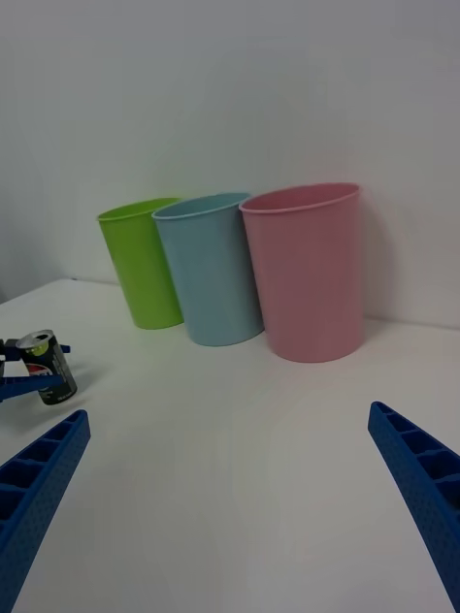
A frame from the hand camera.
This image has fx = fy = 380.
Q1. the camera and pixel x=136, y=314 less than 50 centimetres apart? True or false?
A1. false

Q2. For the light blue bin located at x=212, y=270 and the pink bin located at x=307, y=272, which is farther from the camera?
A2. the light blue bin

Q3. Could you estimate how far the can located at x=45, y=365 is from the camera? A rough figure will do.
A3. 54 centimetres

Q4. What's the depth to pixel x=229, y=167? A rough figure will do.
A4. 61 centimetres

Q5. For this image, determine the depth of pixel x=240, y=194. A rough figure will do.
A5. 62 centimetres

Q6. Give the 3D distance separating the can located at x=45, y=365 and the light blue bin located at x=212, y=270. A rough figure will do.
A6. 27 centimetres

